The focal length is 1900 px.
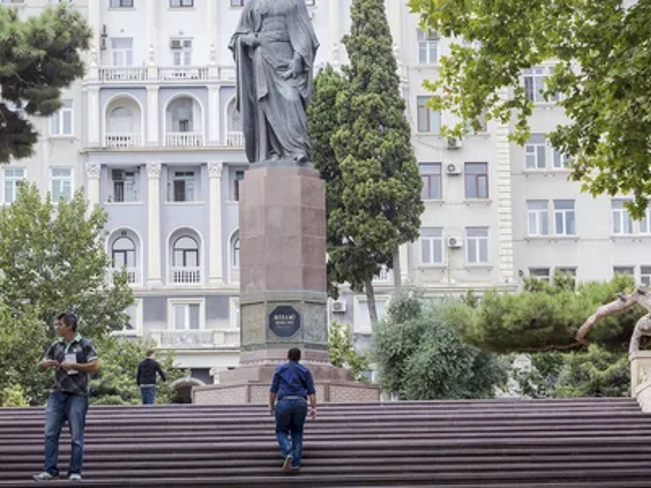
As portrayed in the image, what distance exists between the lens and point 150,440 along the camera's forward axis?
956 inches

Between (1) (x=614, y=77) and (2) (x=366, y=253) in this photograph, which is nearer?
(1) (x=614, y=77)

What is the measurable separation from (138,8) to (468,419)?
165 feet

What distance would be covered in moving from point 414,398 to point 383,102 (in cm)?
1316

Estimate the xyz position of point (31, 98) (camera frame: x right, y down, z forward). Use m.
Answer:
(-6.25, -3.11, 40.35)

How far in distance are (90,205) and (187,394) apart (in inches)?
322

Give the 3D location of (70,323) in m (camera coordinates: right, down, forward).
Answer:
(-2.53, 0.79, 18.86)

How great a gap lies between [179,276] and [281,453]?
51771mm

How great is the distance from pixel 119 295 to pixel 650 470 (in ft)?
131

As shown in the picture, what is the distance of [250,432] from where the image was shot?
973 inches

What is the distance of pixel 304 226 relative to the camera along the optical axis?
3100 centimetres

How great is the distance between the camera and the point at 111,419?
27.1 meters

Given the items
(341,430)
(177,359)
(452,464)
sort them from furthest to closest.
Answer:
(177,359)
(341,430)
(452,464)

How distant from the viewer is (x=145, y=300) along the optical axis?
2819 inches

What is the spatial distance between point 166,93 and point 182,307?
844 centimetres

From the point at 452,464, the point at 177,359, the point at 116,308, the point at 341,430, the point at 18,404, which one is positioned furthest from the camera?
the point at 177,359

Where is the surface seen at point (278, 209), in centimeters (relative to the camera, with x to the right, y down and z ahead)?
(-77, -55, 3094)

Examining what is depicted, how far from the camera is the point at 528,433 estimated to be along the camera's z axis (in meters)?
25.5

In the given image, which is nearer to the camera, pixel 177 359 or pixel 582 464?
pixel 582 464

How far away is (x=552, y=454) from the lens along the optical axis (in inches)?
843

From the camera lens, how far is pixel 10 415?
2943 centimetres

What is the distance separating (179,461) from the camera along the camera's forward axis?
2141cm

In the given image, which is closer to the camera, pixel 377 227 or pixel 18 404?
pixel 18 404
